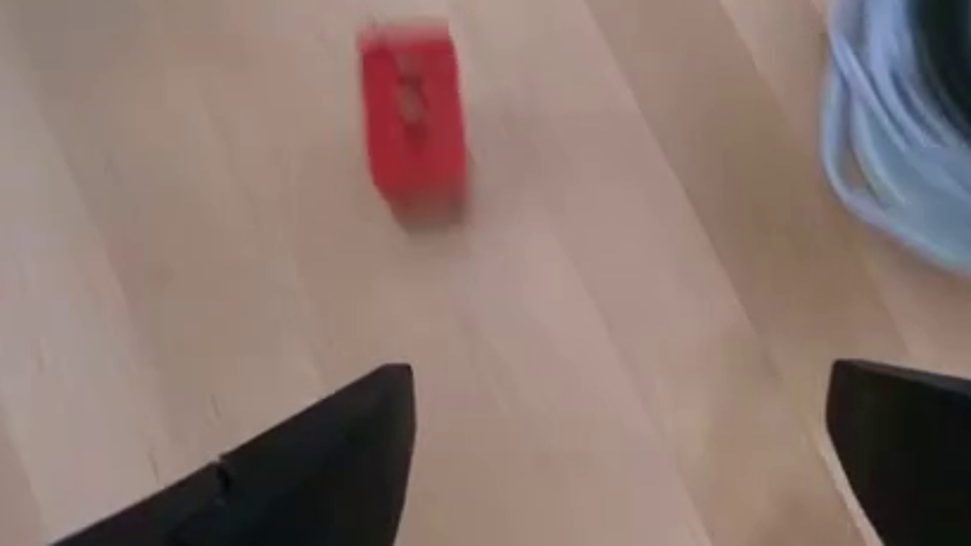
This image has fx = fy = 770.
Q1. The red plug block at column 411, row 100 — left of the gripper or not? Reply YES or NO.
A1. YES.

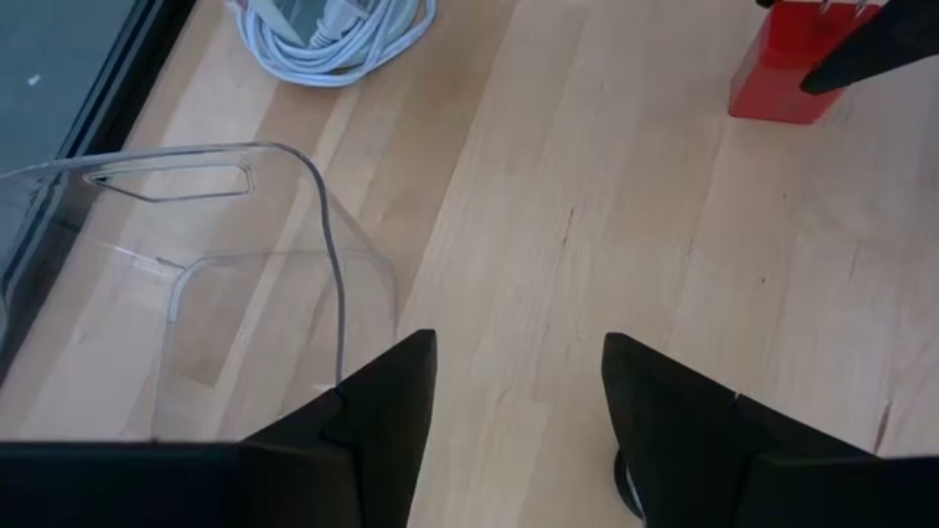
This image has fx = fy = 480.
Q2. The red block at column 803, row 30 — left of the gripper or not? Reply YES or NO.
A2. NO.

